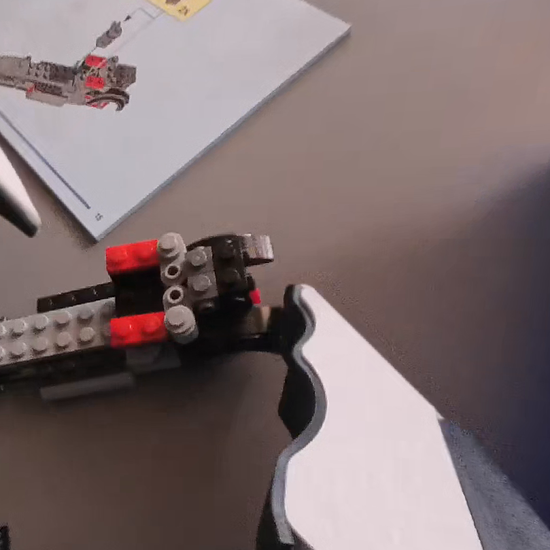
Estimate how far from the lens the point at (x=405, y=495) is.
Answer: 8.2 cm, roughly.
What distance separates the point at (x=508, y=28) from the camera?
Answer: Close to 22.4 cm.
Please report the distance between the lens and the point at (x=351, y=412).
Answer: It's 9.7 cm away.
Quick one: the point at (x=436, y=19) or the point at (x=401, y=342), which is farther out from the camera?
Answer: The point at (x=436, y=19).
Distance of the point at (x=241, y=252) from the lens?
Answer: Maybe 15.6 cm.
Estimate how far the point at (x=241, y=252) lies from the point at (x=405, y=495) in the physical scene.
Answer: The distance is about 8.8 cm.
